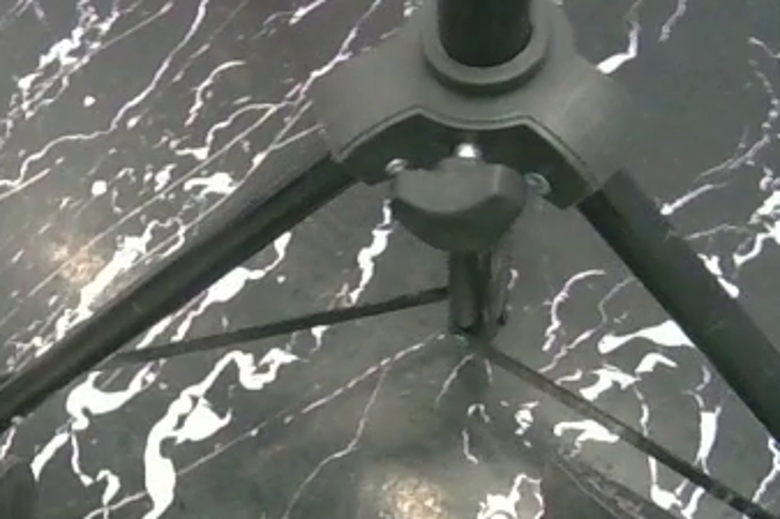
TCP lateral offset to the tripod leg near (296, 185):
0.002m right
gripper advance to level with the tripod leg near (296, 185):
0.086m
